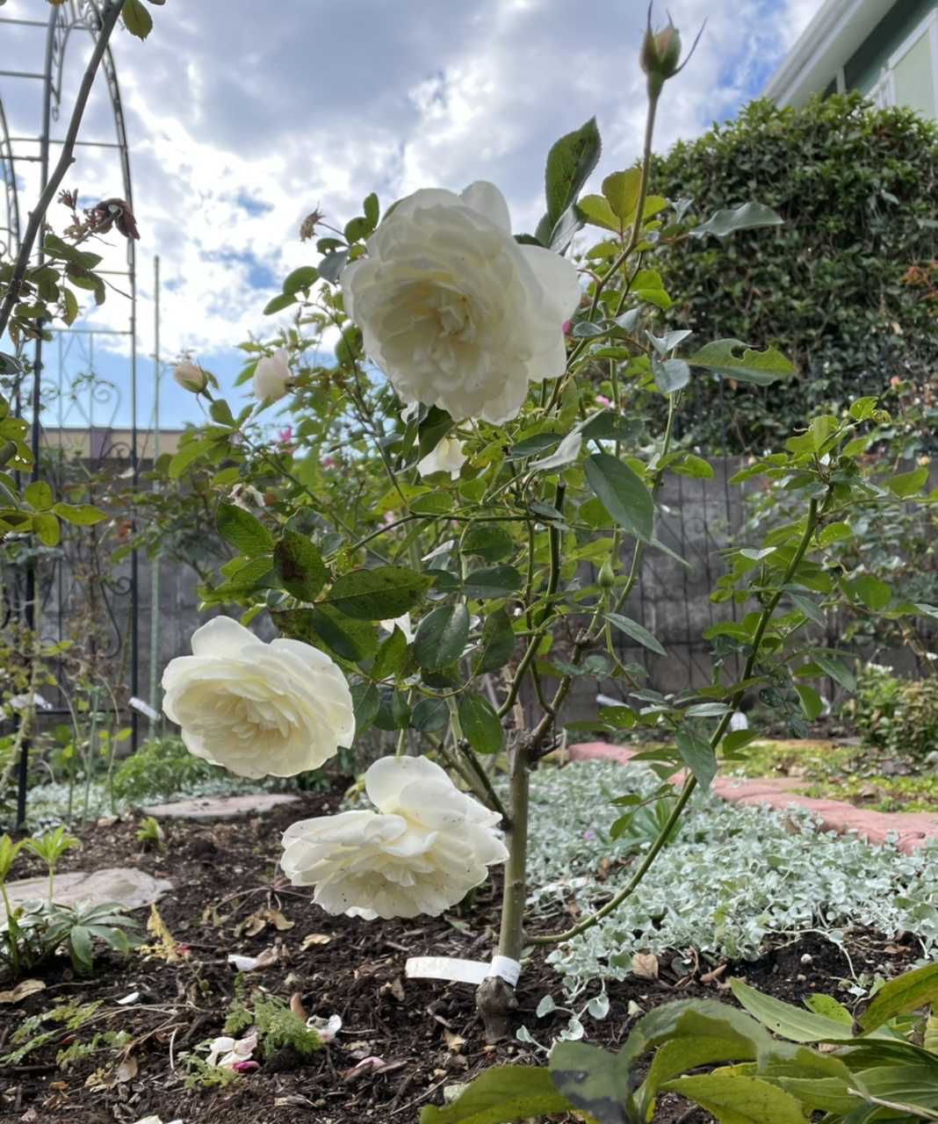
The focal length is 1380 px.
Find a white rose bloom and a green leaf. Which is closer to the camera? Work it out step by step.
White rose bloom: pixel (460, 305), depth: about 69.2 cm
Green leaf: pixel (789, 1018), depth: about 81.7 cm
Compare the depths: 69.2 < 81.7
Closer: white rose bloom
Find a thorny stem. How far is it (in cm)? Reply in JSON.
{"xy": [714, 742], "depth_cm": 96.6}
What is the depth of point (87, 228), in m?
1.005
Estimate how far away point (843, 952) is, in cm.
117.1
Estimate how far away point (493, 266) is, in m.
0.684
